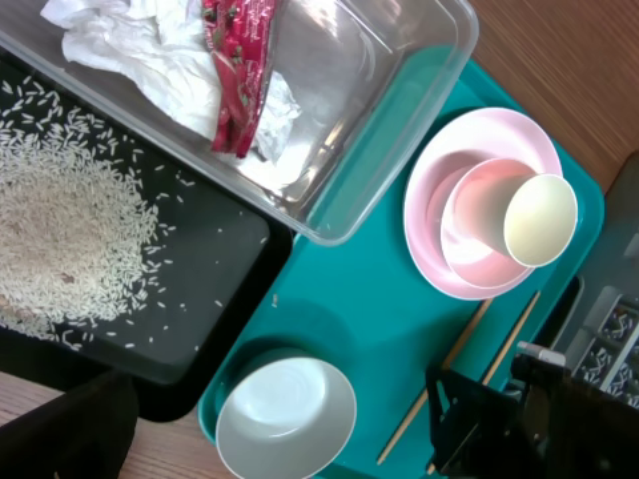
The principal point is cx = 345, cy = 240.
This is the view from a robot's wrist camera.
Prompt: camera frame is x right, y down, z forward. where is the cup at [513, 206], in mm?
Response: (132, -27, 340)

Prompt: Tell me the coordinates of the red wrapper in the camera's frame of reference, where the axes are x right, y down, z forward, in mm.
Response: (-69, -145, 281)

